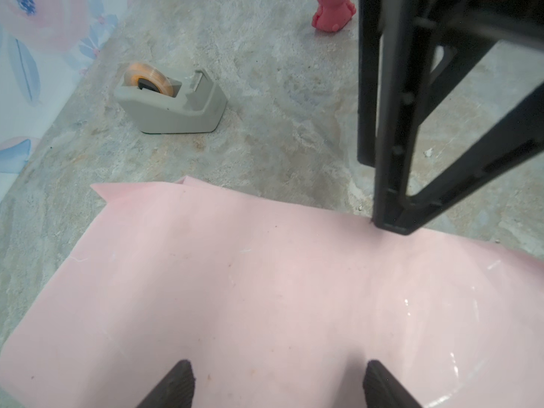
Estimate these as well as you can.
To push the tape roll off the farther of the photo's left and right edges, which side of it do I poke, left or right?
left
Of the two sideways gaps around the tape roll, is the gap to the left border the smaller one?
yes
